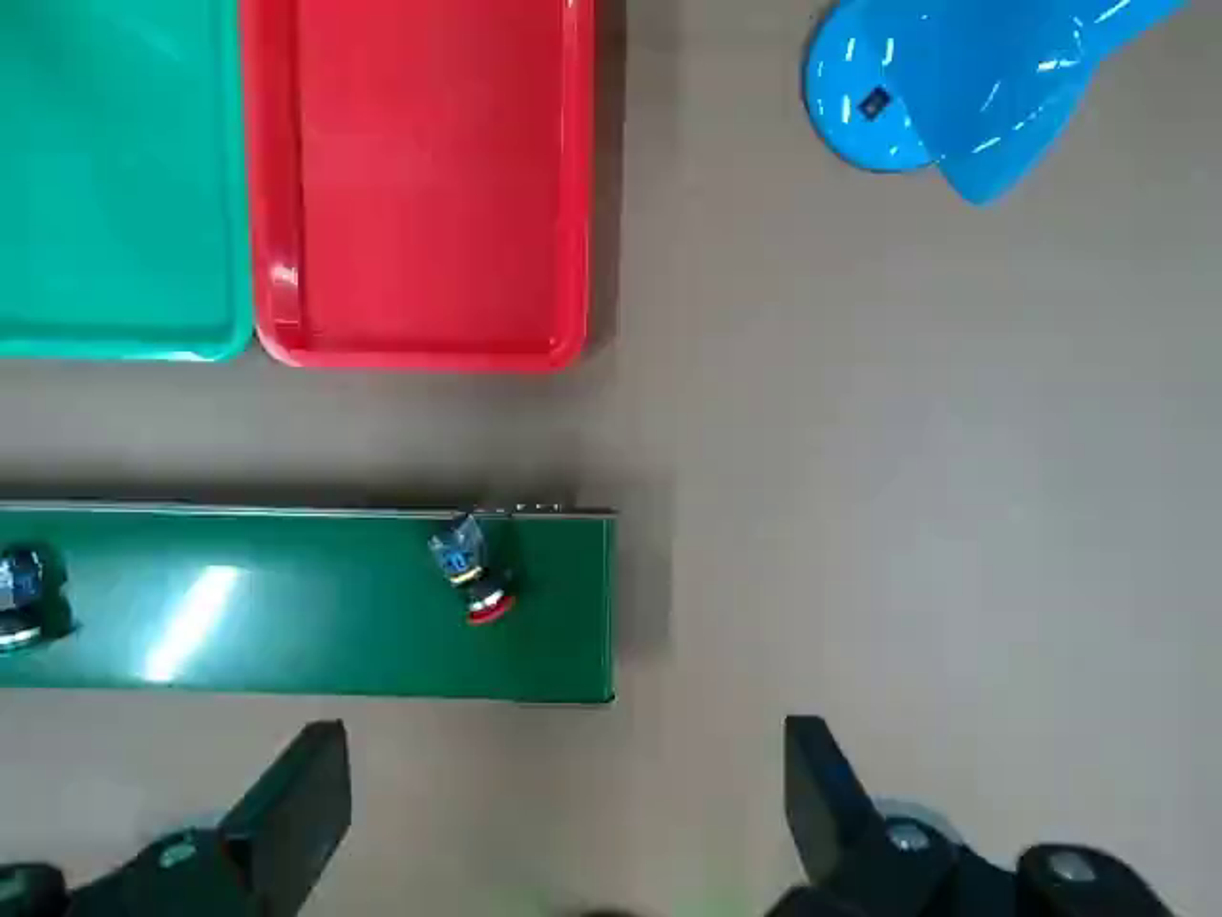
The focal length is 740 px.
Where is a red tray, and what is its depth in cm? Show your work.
Position in the image: (422, 128)
Edge pixels: (251, 185), (589, 185)
Size in the image = 589 - 251 = 338 px
Actual size ≈ 25.9 cm
Distance = focal length · actual size / size in the image = 740 · 25.9 / 338 = 56.7 cm
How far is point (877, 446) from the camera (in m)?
0.622
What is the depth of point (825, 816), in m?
0.109
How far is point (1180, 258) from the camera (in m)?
0.591
